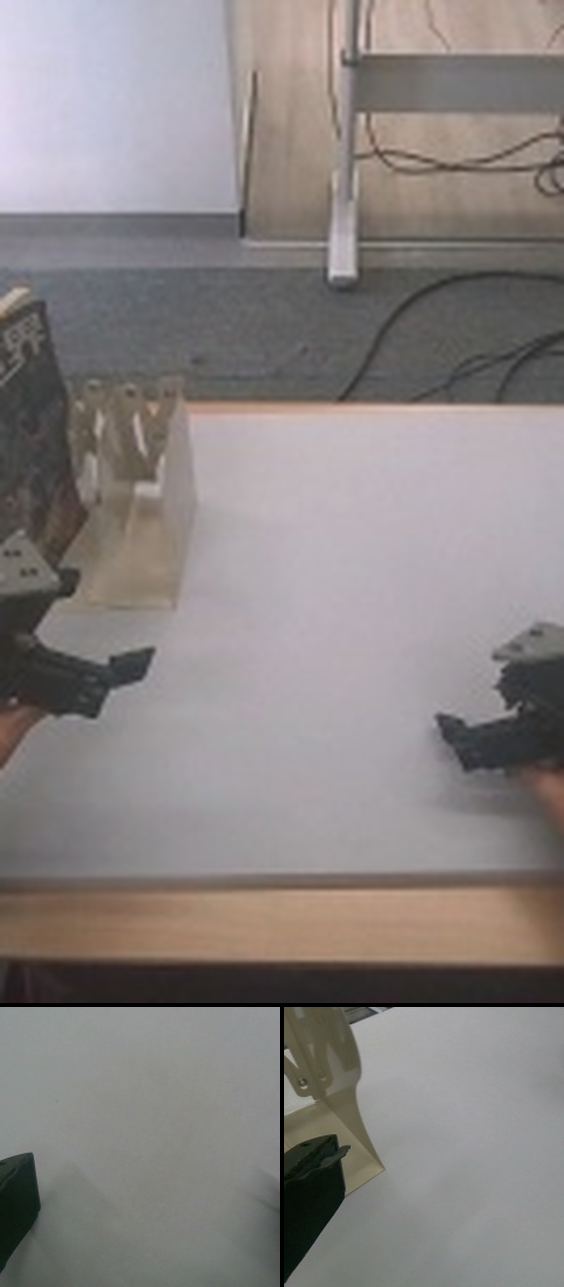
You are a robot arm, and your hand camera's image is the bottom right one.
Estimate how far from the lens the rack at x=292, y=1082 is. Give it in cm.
Somewhere near 29.4 centimetres.
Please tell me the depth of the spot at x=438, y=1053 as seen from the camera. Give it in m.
It's 0.390 metres away.
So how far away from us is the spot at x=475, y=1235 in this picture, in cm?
22.2 centimetres or so.
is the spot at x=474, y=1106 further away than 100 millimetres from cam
yes
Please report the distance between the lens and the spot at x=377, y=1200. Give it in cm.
It's 24.7 centimetres away.
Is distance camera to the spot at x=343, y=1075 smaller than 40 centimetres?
yes
